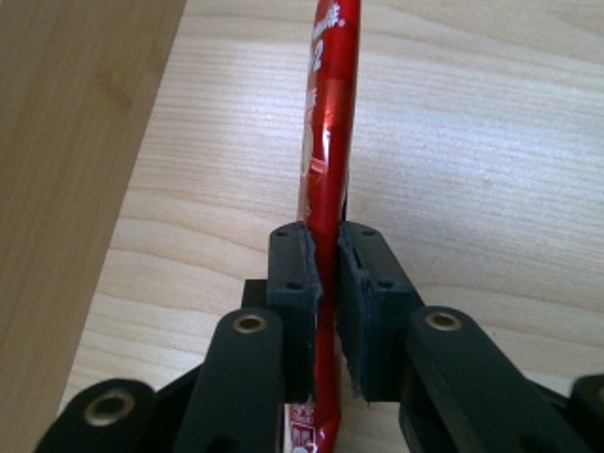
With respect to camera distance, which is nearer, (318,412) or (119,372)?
(318,412)

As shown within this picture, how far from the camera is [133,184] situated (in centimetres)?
17.4

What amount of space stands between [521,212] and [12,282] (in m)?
0.171

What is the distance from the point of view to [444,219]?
14.6 centimetres

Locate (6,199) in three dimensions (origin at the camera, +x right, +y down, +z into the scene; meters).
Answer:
(-0.091, -0.008, 0.122)

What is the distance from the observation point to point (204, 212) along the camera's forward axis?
16.5 cm

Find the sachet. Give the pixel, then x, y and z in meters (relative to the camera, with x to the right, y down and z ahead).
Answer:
(333,104), at (0.006, -0.025, 0.086)

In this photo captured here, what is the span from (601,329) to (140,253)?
0.165m

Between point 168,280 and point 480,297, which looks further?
point 168,280

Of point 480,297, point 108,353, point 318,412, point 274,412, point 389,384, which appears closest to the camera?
point 274,412

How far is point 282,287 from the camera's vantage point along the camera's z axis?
0.074m

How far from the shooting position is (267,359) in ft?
0.199

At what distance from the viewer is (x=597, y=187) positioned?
0.139 m

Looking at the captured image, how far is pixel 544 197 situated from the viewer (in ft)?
0.465

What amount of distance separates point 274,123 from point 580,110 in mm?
111

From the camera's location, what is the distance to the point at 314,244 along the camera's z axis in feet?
0.308

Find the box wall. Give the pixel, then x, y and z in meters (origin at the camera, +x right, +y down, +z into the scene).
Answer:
[31, 189], at (-0.088, -0.012, 0.129)

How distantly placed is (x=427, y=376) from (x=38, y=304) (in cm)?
13.6

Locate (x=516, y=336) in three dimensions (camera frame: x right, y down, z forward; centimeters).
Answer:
(6.9, 3.6, 13.4)
